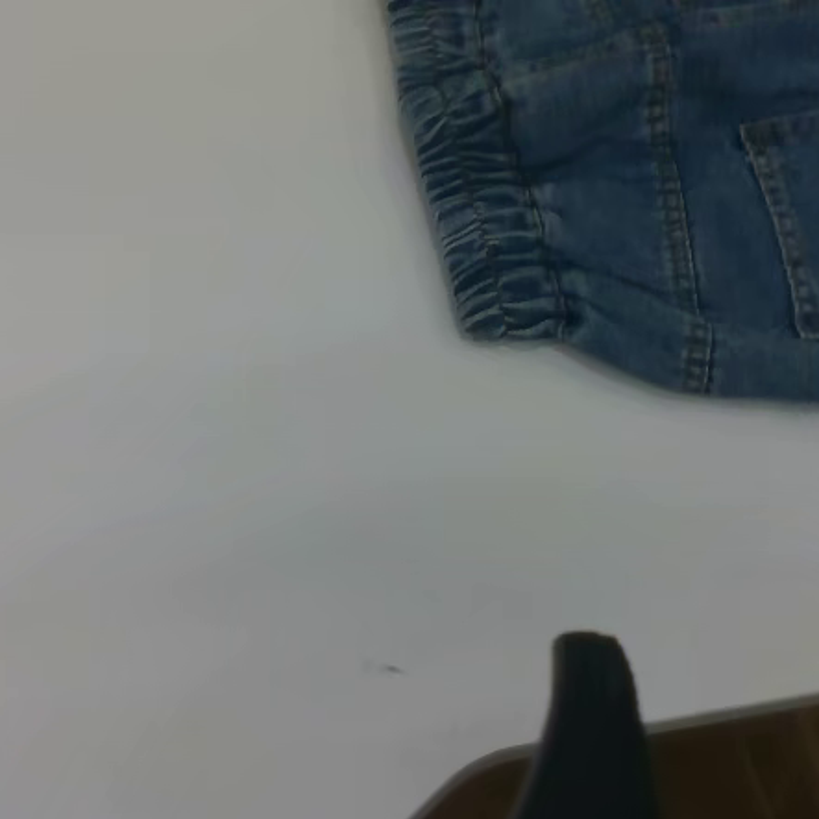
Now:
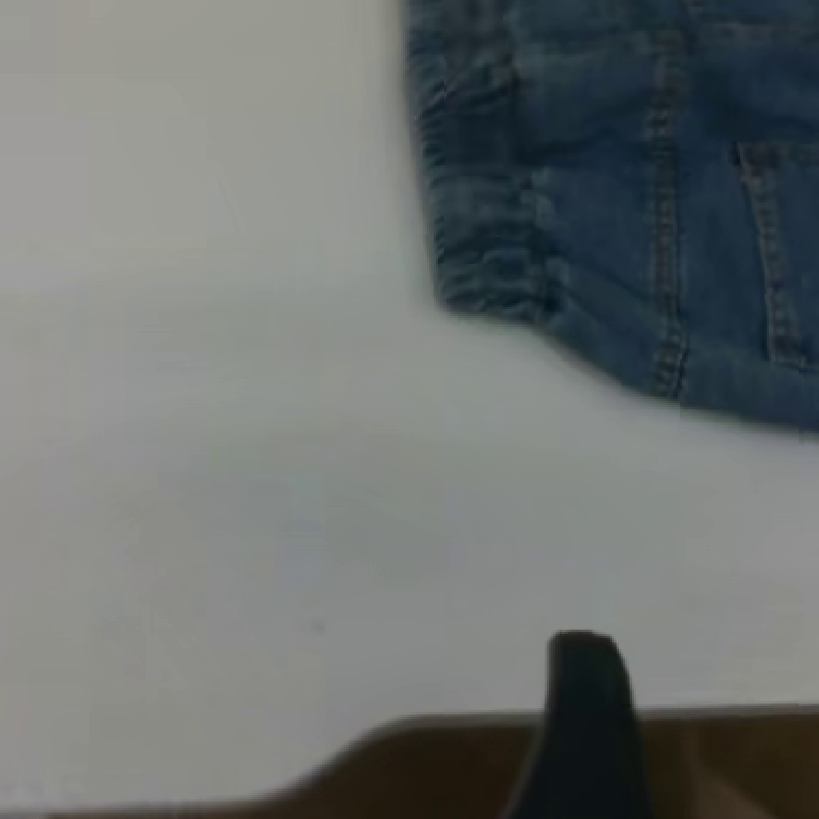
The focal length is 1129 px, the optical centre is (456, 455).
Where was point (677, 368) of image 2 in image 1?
[706, 362]
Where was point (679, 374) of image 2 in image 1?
[709, 367]
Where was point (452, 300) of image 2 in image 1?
[473, 329]
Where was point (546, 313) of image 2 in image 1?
[568, 327]
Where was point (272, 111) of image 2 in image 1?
[276, 172]
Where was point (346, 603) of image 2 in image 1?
[411, 643]
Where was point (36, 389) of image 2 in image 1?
[88, 478]
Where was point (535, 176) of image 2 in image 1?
[538, 194]
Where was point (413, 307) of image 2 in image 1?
[437, 342]
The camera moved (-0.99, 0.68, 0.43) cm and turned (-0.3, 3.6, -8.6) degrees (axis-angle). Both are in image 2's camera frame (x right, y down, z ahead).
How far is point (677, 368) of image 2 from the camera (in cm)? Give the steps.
Same point in image 1: (706, 362)
Lens distortion: small
With the camera's turn undone = (706, 362) rotated by (0.3, -3.6, 8.6) degrees = (644, 390)
Shift in x = 644 - 677 = -33 px
Pixels from centre = 644 - 456 = 188 px
Depth = (focal length * move right - pixels from centre * move ahead) / shift = (1129 * (-0.99) - 188 * 0.43) / (-33) = (-1117.71 - 80.84) / (-33) = -1198.55 / (-33) = 36.3 cm
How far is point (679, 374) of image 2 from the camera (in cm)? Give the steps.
Same point in image 1: (709, 367)
Lens distortion: small
With the camera's turn undone = (709, 367) rotated by (0.3, -3.6, 8.6) degrees = (646, 395)
Shift in x = 646 - 679 = -33 px
Pixels from centre = 646 - 456 = 190 px
Depth = (focal length * move right - pixels from centre * move ahead) / shift = (1129 * (-0.99) - 190 * 0.43) / (-33) = (-1117.71 - 81.7) / (-33) = -1199.41 / (-33) = 36.3 cm
